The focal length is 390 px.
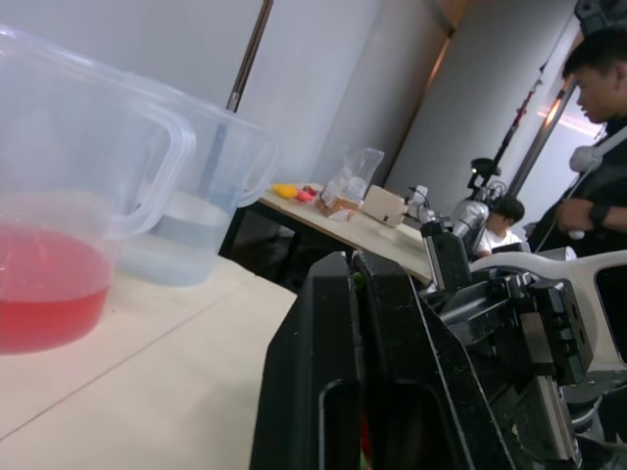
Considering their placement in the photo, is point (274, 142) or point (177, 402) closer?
point (177, 402)

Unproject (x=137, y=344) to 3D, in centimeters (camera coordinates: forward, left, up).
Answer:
(41.4, 19.2, -11.9)

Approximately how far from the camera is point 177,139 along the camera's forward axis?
1.074 ft

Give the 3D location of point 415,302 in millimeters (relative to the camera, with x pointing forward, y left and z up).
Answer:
(69, -18, -12)

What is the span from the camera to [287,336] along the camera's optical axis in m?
0.066

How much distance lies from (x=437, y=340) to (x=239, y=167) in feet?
1.706

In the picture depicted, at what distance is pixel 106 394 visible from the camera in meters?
0.338

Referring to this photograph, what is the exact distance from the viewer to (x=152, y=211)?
0.350 m

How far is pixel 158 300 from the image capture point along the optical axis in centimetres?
50.9

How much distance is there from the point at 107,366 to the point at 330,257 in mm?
370

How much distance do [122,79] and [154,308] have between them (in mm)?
292

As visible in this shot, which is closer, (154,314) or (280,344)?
(280,344)

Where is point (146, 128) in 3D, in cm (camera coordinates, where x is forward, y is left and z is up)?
(32.4, 14.2, 8.8)

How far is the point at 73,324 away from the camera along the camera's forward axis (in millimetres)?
370

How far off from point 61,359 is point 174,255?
0.694ft

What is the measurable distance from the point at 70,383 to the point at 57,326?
5.5cm

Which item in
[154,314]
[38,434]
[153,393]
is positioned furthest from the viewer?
[154,314]

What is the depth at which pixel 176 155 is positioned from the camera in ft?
1.085

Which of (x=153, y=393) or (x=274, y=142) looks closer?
(x=153, y=393)

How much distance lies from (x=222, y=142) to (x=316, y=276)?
475mm

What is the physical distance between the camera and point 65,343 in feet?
1.215

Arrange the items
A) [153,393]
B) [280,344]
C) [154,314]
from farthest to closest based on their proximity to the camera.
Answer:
1. [154,314]
2. [153,393]
3. [280,344]

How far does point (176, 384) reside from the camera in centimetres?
38.1
